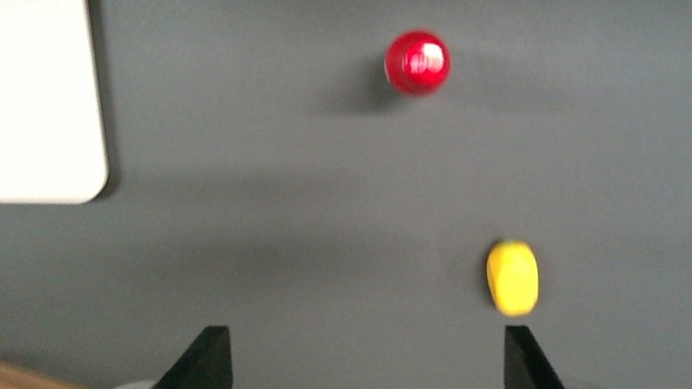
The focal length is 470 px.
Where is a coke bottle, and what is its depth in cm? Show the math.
Pixel: (417, 63)
Edges: (418, 30), (418, 95)
Size in pixels = 95 - 30 = 65 px
Actual size ~ 4.4 cm
Depth = focal length * actual size / size in pixels = 470 * 4.4 / 65 = 31.8 cm
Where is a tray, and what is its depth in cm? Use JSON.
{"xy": [42, 65], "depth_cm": 45.7}
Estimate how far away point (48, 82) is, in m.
0.461
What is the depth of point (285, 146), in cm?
48.1
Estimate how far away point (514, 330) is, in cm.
13.2
